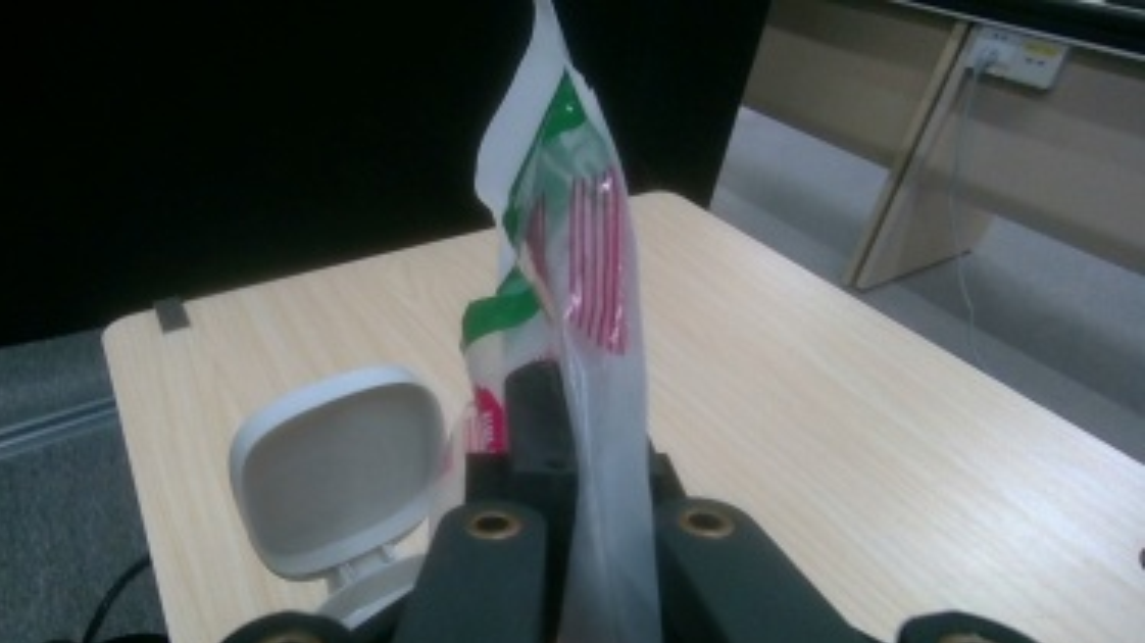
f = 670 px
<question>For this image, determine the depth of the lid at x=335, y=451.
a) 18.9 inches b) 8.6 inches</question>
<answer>b</answer>
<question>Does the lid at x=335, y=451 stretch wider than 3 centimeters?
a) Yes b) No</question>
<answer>a</answer>
